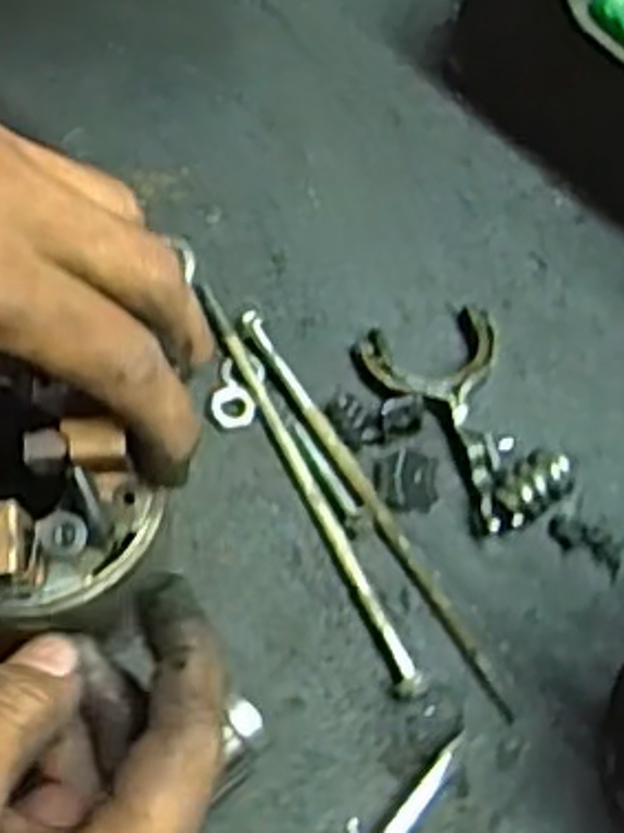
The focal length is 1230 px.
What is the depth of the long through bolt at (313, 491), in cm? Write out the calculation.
Edge pixels: (206, 288), (415, 697)
Actual size ≈ 16.1 cm
Apparent size = √((415 - 206)² + (697 - 288)²) = 459 px
Distance = focal length × actual size / apparent size = 1230 × 16.1 / 459 = 43.1 cm
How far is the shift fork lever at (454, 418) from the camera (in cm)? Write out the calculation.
Edge pixels: (360, 337), (504, 529)
Actual size ≈ 8.5 cm
Apparent size = √((504 - 360)² + (529 - 337)²) = 240 px
Distance = focal length × actual size / apparent size = 1230 × 8.5 / 240 = 43.6 cm
